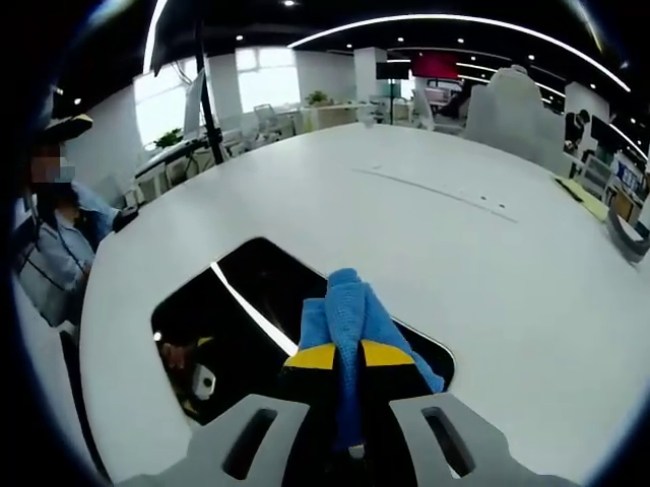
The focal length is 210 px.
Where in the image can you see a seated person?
[56,228]

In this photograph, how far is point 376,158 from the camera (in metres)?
0.432

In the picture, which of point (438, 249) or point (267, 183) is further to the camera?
point (267, 183)

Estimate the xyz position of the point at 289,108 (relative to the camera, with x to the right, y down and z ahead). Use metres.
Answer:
(-1.188, -3.493, 4.394)

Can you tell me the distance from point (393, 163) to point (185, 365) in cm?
45.1

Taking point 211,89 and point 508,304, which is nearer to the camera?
point 508,304

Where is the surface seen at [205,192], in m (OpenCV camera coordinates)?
(-0.286, -0.123, 0.390)

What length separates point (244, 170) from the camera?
46.0 centimetres

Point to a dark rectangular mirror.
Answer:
(236,306)

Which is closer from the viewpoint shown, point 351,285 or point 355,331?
point 355,331

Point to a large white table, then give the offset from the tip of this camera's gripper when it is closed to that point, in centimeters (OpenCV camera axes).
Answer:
[447, 233], offset (10.9, -7.2, 8.8)

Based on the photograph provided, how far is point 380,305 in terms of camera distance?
136 millimetres

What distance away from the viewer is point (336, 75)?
4670 millimetres

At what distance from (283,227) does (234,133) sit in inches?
181.68

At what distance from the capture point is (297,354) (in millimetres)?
88

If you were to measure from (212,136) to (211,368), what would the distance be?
0.846 meters

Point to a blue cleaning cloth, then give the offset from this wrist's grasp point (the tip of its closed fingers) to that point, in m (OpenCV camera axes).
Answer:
[350,323], offset (-0.004, -0.014, -0.014)

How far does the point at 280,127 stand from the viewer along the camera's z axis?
3.658m

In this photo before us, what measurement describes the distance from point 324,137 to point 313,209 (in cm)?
52.9

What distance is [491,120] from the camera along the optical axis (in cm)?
58.8

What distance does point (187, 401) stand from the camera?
0.092 m
